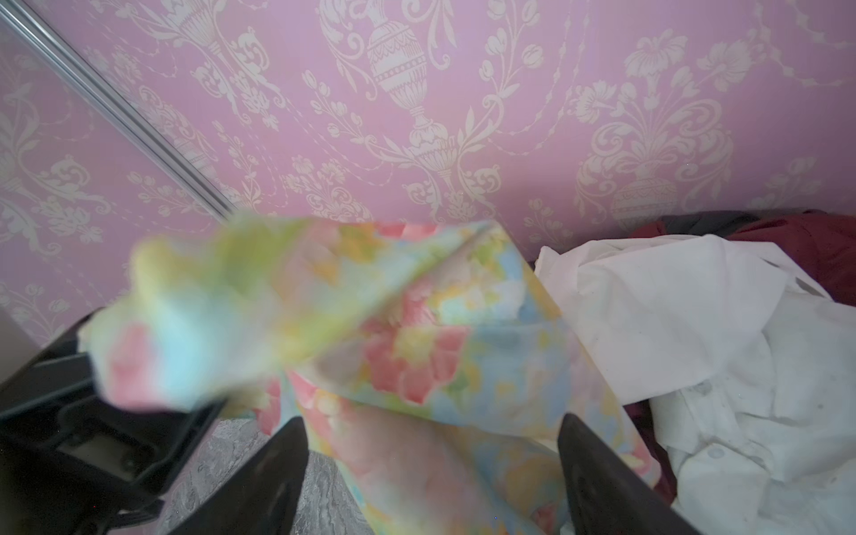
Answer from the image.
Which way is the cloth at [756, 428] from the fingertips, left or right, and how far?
right: 0.267m
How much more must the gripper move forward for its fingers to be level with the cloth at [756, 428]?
roughly 0.095m
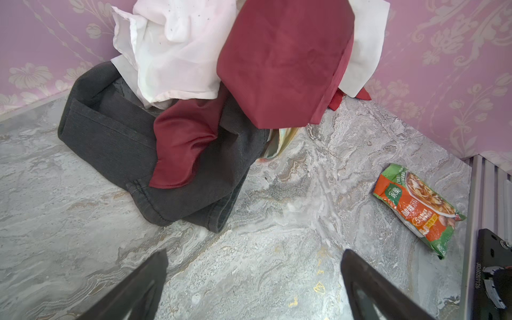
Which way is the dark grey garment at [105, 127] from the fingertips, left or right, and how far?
left: 0.218m
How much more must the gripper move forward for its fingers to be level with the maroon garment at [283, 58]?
roughly 0.143m
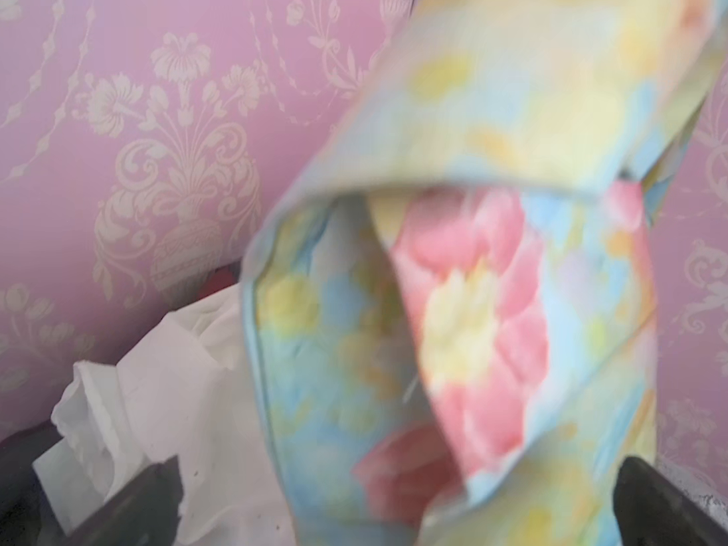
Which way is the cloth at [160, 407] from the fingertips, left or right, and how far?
left: 0.156m
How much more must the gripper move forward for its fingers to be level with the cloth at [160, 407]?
roughly 0.158m
